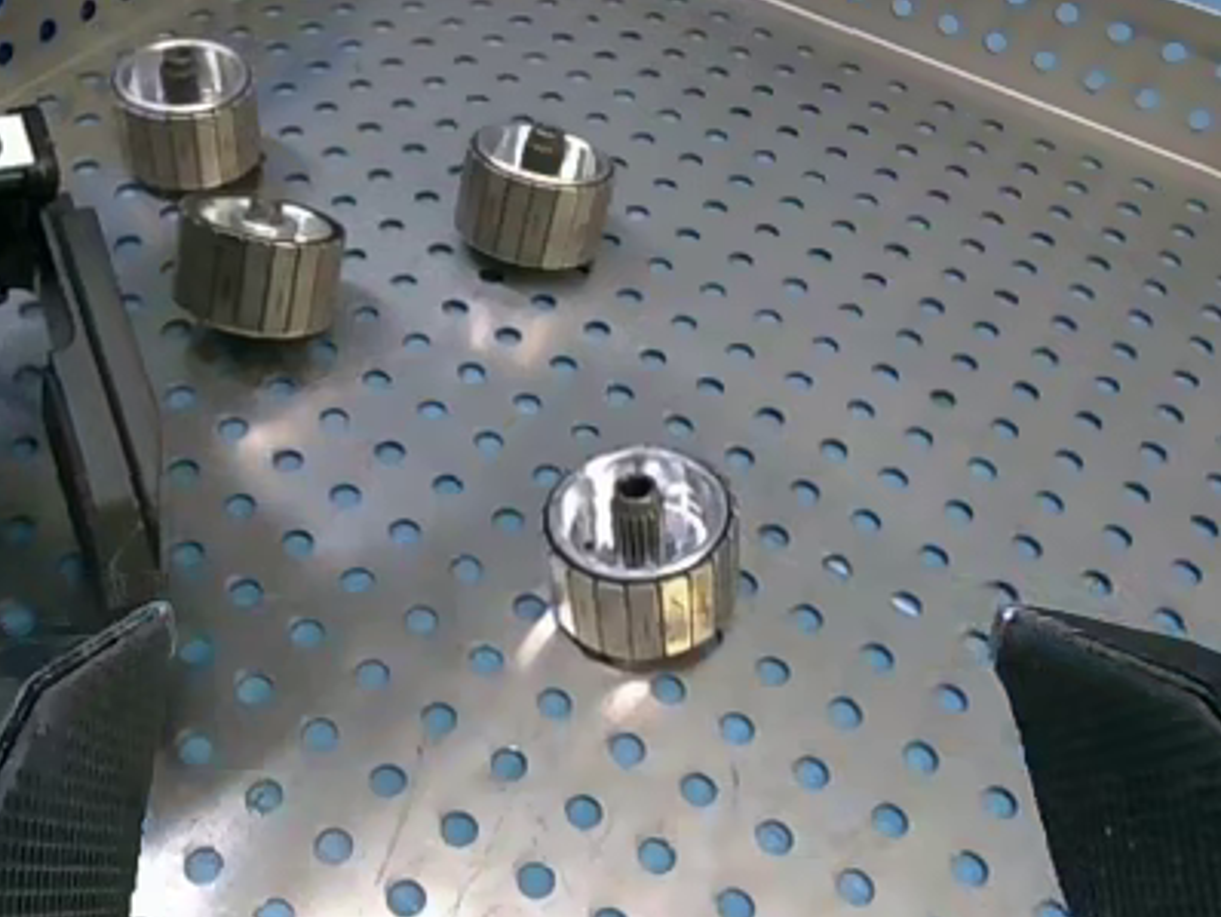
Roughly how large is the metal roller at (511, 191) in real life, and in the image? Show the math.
Real span ~ 3.5 cm
Opposite edges: (461, 180), (604, 212)
Apparent span = sqrt((604 - 461)**2 + (212 - 180)**2) = 147 px
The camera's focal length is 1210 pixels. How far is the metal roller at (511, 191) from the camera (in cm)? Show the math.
Distance from the camera = focal length * real span / apparent span = 1210 * 3.5 / 147 = 28.8 cm
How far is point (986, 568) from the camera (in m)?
0.247
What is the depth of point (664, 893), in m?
0.202
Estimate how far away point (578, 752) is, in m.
0.216
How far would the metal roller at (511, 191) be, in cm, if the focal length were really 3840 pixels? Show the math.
Distance from the camera = focal length * real span / apparent span = 3840 * 3.5 / 147 = 91.4 cm
